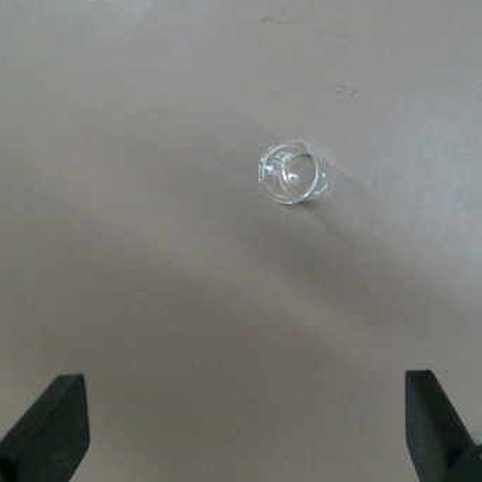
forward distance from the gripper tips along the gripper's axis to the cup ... 32 cm
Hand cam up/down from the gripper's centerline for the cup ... up
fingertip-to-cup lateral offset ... right: 2 cm
